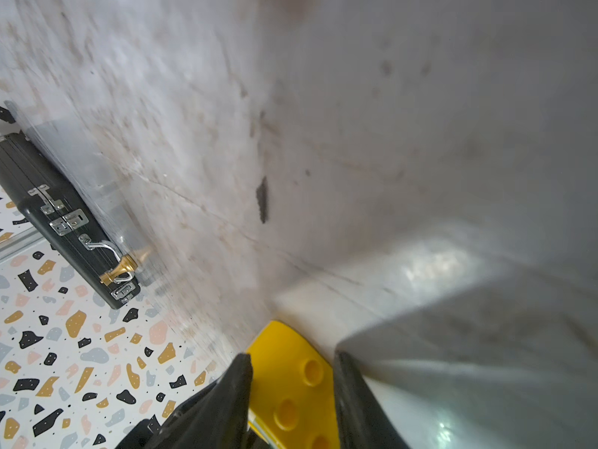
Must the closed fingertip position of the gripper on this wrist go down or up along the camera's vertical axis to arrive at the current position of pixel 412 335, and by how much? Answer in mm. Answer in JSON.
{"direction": "up", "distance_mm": 24}

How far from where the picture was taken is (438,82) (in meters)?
0.033

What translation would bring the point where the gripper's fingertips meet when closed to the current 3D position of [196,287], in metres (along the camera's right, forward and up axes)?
(-0.080, 0.102, 0.003)

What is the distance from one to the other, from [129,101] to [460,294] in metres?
0.120

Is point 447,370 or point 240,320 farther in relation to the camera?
point 240,320

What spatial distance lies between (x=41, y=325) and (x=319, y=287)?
91.8 centimetres

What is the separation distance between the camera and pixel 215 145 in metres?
0.074

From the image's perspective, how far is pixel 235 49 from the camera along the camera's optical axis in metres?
0.050

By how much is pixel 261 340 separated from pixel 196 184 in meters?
0.066

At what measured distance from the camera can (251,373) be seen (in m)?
0.093

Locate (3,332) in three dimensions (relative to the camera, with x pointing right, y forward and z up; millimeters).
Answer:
(-738, 612, -252)

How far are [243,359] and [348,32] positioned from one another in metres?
0.091

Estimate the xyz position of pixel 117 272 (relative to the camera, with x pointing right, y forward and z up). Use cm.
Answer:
(-27.8, 37.7, -6.9)

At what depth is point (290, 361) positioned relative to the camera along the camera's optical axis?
0.101 m

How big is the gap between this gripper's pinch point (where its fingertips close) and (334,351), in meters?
0.016

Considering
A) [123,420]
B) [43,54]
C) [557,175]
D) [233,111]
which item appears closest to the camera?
[557,175]

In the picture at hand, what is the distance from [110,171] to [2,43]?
118 mm

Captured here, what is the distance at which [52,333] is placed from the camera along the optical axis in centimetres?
65.2

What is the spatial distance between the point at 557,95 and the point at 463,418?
7.7 cm

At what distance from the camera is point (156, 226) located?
6.90 inches

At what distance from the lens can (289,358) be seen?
0.334ft

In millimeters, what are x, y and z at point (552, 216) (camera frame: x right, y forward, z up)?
(33, 33, 1)

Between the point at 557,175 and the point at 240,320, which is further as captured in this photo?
the point at 240,320

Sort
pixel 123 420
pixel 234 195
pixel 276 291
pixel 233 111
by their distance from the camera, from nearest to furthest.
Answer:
1. pixel 233 111
2. pixel 234 195
3. pixel 276 291
4. pixel 123 420

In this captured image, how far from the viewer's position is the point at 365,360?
8.6 centimetres

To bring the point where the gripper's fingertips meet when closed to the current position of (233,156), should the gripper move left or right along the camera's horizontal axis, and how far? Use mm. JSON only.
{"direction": "left", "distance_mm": 17}

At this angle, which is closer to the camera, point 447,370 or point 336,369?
point 447,370
